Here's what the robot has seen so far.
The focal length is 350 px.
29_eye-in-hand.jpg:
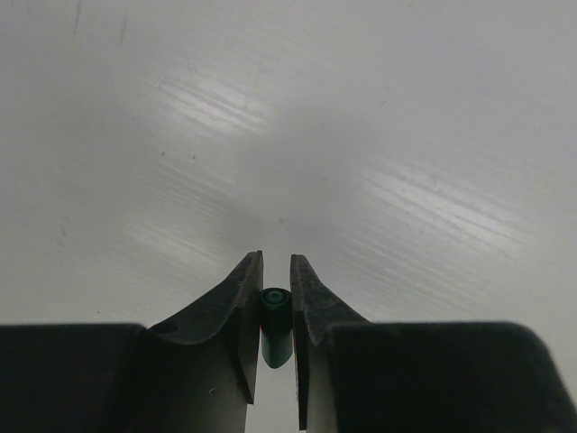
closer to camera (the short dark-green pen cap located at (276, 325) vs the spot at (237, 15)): short dark-green pen cap located at (276, 325)
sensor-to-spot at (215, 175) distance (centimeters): 18.1
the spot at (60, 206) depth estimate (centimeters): 18.1
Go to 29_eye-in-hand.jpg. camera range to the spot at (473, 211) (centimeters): 19.0
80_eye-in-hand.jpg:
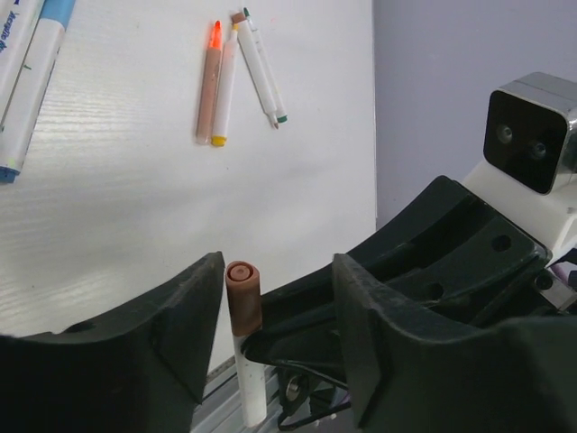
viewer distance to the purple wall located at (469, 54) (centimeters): 57.1
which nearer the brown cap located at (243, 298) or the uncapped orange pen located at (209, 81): brown cap
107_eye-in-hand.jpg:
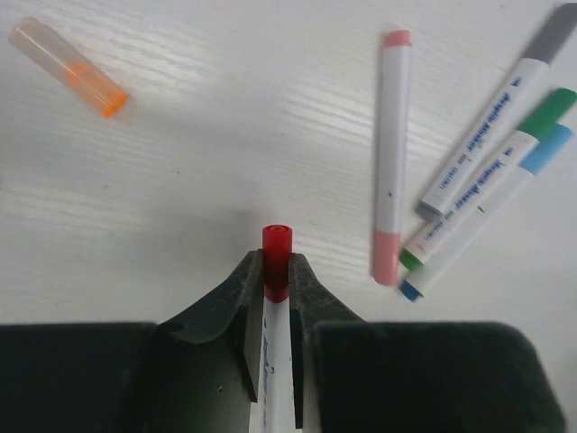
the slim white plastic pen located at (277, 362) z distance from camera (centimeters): 16.3
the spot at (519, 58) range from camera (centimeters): 17.5
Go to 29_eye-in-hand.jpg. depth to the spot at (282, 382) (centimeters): 20.6
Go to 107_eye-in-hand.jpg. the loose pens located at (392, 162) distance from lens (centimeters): 17.4
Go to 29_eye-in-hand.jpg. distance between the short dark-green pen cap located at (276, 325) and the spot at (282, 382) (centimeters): 10.1
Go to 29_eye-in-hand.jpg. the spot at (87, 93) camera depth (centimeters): 17.1
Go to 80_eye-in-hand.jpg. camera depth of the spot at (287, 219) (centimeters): 40.9
